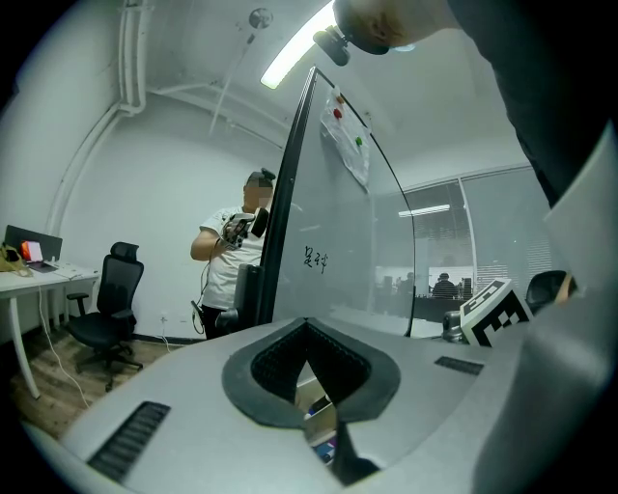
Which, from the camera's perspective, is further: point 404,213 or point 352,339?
point 404,213

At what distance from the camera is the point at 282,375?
7.0 cm

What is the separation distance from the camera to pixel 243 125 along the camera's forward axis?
182.0 cm

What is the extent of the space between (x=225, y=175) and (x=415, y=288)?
2.67m

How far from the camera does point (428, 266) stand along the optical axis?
149.1 cm

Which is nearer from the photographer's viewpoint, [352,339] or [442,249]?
[352,339]

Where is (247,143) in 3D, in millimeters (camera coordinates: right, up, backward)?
(-1044, 1812, -2105)

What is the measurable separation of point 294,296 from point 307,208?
0.12 metres

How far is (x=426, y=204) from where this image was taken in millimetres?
1596

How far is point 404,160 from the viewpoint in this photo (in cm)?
180.8

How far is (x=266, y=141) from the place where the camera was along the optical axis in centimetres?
232.3

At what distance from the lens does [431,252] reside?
1.50 meters

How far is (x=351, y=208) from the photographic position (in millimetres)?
287

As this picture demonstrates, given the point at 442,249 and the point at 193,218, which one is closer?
the point at 442,249

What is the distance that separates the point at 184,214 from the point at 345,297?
6.992 feet

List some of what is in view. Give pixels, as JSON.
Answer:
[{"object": "black office chair", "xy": [112, 299]}]

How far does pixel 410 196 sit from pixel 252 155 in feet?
8.50

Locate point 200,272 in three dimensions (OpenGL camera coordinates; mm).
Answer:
(-1384, -325, -1615)
